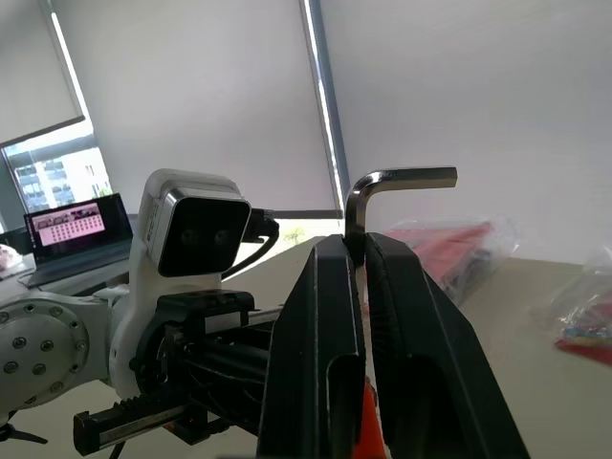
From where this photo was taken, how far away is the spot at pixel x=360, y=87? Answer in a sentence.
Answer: Seen from the camera, the spot at pixel x=360, y=87 lies at a depth of 87.0 cm.
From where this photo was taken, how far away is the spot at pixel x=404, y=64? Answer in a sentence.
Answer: Seen from the camera, the spot at pixel x=404, y=64 lies at a depth of 78.2 cm.
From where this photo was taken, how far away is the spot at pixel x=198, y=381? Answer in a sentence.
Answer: Seen from the camera, the spot at pixel x=198, y=381 lies at a depth of 14.5 cm.
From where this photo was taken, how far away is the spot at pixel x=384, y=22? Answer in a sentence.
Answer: Seen from the camera, the spot at pixel x=384, y=22 lies at a depth of 77.7 cm.
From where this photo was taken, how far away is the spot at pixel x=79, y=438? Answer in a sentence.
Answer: Seen from the camera, the spot at pixel x=79, y=438 lies at a depth of 12.5 cm.
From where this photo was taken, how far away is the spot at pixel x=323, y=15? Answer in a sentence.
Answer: Seen from the camera, the spot at pixel x=323, y=15 lies at a depth of 86.1 cm.
